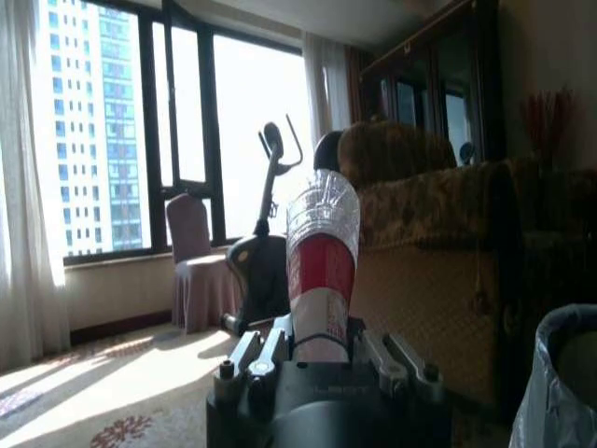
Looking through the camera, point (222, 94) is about 3.4m away.
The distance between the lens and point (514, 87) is 2.9m.
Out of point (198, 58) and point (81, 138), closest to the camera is point (81, 138).
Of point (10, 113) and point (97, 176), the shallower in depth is point (10, 113).
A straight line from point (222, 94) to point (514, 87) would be 3.0m long.
